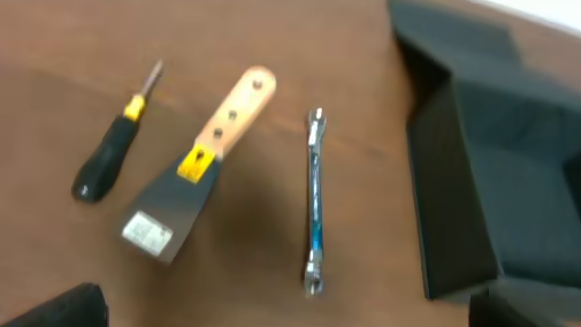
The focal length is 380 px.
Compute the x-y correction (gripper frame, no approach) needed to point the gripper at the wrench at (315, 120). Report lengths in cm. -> It's 2.5 cm right and 3.9 cm down in the gripper's frame.
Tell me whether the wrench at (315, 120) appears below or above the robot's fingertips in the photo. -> The wrench at (315, 120) appears above the robot's fingertips in the photo.
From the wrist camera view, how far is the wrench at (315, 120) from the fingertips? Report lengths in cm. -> About 27.7 cm straight-line.
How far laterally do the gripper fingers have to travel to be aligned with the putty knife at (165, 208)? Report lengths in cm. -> Looks like 9.1 cm left.
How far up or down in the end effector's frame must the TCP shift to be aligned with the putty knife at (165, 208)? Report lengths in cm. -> Move the gripper 7.1 cm down.
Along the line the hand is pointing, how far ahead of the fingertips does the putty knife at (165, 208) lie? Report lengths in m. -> 0.164 m from the fingertips.
